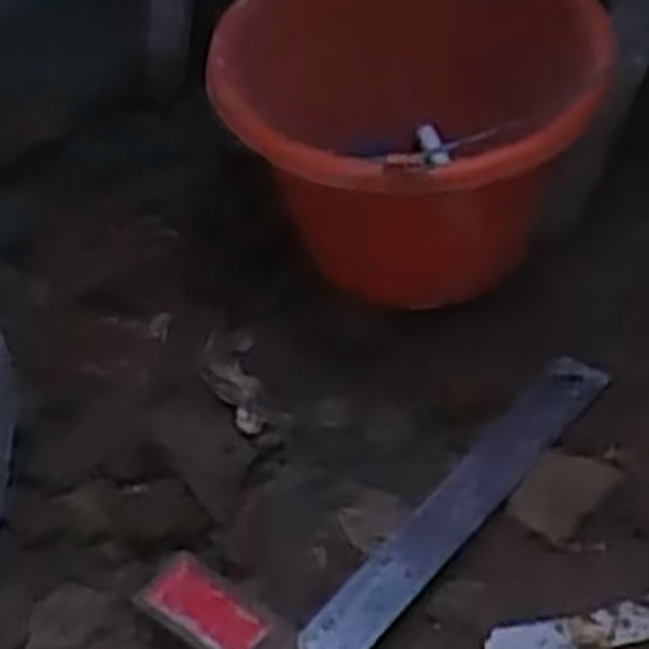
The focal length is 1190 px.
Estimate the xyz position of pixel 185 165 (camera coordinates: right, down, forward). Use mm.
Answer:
(-105, -120, 908)

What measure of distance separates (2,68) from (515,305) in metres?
0.401

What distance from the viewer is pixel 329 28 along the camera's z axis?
0.880 metres

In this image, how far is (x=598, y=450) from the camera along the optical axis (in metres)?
0.748

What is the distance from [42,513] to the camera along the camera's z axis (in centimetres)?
72.8

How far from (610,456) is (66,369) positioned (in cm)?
36.1

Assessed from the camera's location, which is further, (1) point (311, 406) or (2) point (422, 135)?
(2) point (422, 135)

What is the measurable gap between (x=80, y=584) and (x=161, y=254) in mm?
265

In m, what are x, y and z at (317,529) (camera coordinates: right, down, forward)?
(-0.004, 0.123, 0.727)

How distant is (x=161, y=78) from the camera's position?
3.055ft

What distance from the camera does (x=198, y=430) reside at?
74.4cm

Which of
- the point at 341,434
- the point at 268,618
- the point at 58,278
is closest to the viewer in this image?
the point at 268,618

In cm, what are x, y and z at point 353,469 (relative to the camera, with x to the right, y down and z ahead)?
(1.8, 8.9, 73.7)

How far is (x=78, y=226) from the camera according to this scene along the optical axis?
2.860ft

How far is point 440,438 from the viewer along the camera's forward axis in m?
0.755

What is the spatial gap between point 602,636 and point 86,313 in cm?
40.5

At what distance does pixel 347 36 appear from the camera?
34.80 inches

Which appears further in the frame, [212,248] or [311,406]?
[212,248]

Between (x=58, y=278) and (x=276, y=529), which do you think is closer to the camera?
(x=276, y=529)

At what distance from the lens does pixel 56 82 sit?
886mm

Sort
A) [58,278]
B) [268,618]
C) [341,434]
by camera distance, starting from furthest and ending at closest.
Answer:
[58,278]
[341,434]
[268,618]

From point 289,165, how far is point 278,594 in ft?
0.819

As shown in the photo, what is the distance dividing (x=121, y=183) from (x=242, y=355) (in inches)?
7.81
